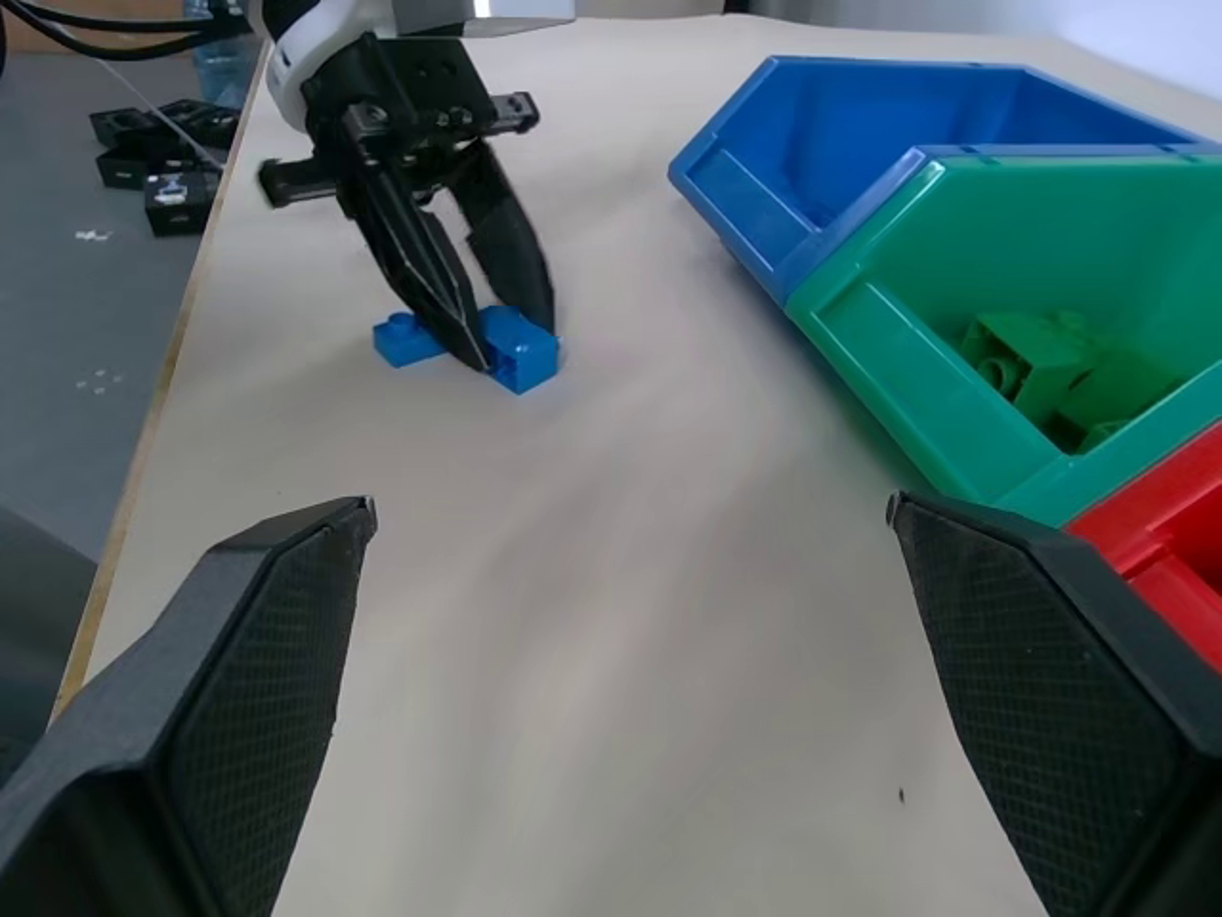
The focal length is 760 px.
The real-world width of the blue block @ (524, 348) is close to 0.9 inches.
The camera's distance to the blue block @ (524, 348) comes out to 9.7 inches.
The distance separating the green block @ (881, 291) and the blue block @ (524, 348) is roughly 4.5 inches.
